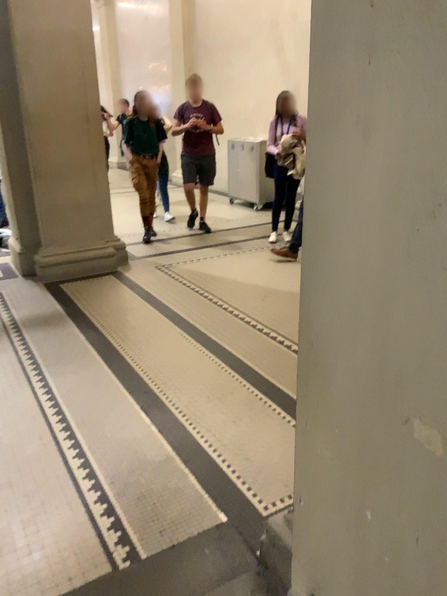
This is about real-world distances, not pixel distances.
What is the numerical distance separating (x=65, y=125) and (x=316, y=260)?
157 inches

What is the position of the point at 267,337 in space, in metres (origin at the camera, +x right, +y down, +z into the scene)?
(0.29, 0.28, 3.36)

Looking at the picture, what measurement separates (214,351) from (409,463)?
234cm

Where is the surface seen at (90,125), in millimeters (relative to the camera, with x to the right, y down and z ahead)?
(-1205, -1538, 4496)

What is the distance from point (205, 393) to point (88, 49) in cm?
321

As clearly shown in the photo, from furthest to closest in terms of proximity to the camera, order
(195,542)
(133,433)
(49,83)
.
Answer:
(49,83)
(133,433)
(195,542)

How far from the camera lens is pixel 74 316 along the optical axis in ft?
12.5

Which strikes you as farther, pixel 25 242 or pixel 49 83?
pixel 25 242

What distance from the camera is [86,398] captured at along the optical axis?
2.70 metres

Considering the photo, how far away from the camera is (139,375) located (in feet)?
9.59

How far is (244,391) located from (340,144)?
2.00 meters

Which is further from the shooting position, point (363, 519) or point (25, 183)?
point (25, 183)

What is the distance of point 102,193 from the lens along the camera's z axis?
15.6ft

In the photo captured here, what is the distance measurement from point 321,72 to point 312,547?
1063 mm

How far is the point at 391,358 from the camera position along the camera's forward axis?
0.87m

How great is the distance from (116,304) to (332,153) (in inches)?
130

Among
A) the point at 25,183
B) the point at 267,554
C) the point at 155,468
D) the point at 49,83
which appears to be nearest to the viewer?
the point at 267,554

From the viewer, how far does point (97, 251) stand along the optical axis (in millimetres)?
4816

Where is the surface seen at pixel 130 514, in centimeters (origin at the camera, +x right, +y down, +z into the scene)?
(-36, 83, 190)

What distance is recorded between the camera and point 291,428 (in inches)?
95.4

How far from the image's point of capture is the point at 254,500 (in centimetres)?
196

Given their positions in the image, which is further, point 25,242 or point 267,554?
point 25,242

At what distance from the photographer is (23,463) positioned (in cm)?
221
